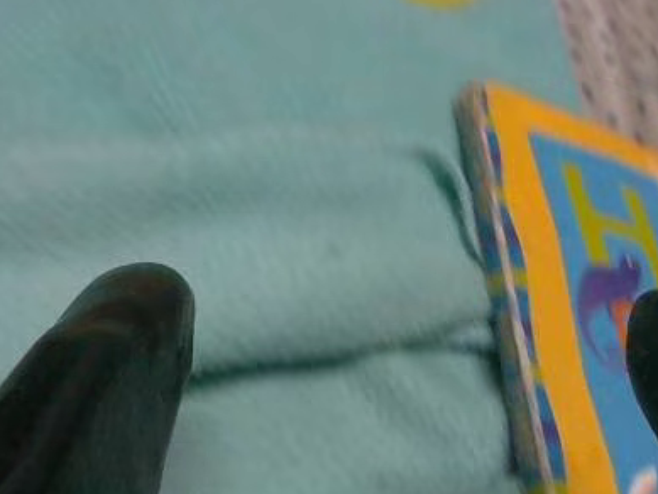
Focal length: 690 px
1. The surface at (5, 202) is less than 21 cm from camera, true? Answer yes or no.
yes
